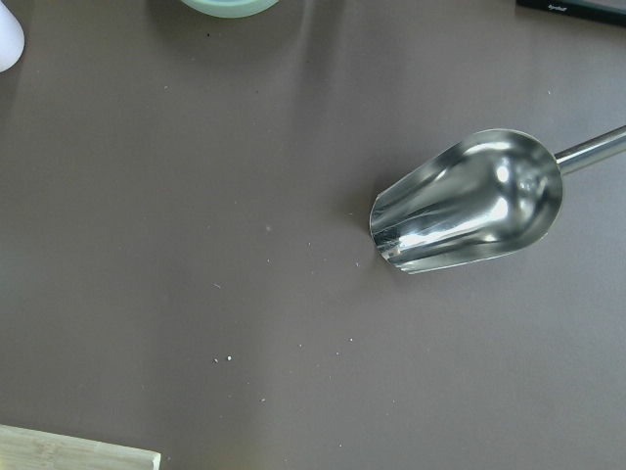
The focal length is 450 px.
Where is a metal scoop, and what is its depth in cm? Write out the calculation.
Location: (469, 200)
Endpoints: (488, 130), (512, 251)
Span in pixels = √((512 − 488)² + (251 − 130)²) = 123 px
Actual span ≈ 9.8 cm
Distance = focal length × actual span / span in pixels = 450 × 9.8 / 123 = 35.9 cm
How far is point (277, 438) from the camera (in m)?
0.37
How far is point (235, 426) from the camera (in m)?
0.37
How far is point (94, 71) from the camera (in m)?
0.39
